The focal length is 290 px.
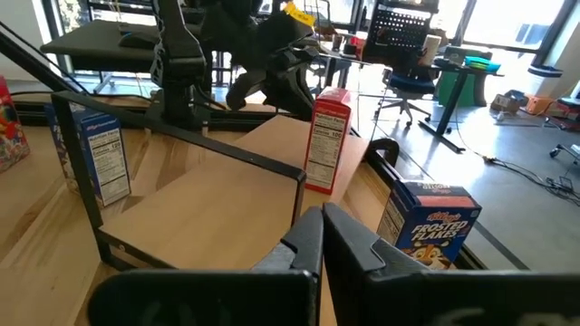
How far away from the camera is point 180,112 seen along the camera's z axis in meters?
0.577

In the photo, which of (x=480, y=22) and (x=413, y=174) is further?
(x=480, y=22)

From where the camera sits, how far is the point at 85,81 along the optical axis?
846 mm

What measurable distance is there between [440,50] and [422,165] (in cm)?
103.4

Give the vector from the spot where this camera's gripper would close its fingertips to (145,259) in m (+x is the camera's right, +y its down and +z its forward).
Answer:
(-0.148, 0.070, 0.158)

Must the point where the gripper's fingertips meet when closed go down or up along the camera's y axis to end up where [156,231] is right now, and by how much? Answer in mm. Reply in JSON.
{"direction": "down", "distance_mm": 50}

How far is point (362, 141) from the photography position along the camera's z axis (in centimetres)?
55.4

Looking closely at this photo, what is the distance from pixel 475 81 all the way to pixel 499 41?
100.4 centimetres

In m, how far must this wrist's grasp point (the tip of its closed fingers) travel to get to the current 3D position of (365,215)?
0.342

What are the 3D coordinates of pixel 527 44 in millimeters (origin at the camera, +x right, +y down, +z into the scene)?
(3296, -1680, 4135)

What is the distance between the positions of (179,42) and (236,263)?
42.0cm

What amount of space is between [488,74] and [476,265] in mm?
2789

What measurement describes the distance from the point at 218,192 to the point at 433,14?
2.331 metres

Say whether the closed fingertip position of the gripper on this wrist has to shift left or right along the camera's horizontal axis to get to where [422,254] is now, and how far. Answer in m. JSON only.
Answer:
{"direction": "right", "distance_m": 0.116}

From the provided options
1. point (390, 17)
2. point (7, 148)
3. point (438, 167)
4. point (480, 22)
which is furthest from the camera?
point (480, 22)

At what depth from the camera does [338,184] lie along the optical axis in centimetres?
41.1

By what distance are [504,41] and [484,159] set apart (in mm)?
2334

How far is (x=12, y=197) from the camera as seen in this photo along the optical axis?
0.367m

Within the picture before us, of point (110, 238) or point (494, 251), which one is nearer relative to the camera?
point (110, 238)

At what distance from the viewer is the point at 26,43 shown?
0.512m

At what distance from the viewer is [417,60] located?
231.3 cm

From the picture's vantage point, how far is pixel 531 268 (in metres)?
1.611

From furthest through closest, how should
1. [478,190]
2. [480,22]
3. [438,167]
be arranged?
[480,22] > [438,167] > [478,190]

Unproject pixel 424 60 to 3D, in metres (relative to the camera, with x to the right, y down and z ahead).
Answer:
(1.024, -0.817, 2.324)

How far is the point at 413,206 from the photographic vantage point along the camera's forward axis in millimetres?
259

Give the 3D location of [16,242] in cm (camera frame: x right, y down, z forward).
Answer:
(-29.8, 8.5, 31.2)

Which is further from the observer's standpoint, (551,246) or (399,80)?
(399,80)
